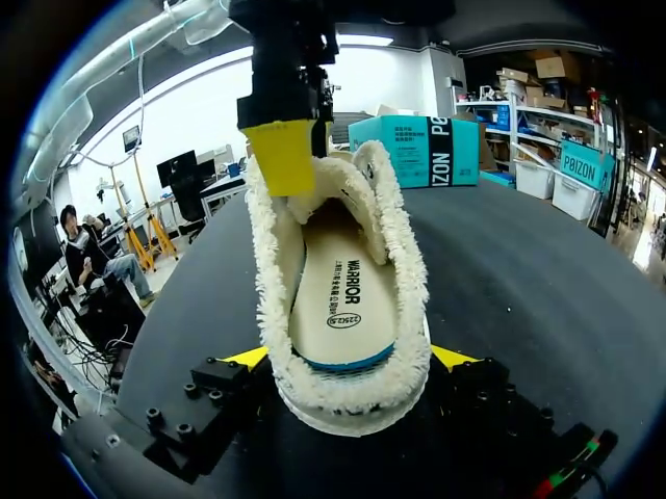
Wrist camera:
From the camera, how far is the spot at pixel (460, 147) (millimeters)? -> 356
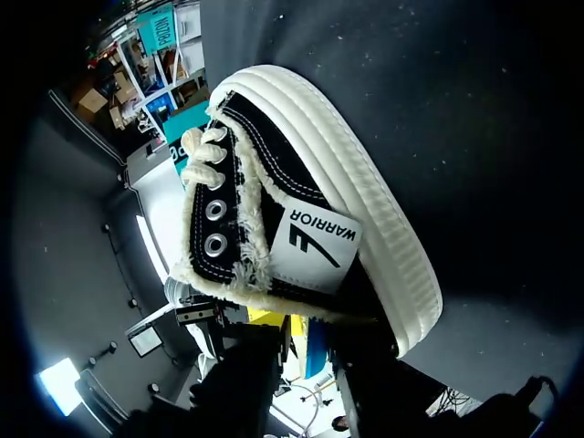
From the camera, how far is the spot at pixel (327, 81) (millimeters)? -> 78
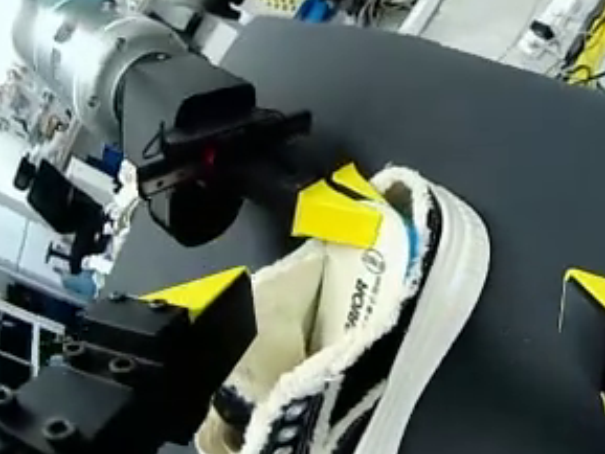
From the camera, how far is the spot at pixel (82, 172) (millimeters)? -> 3586
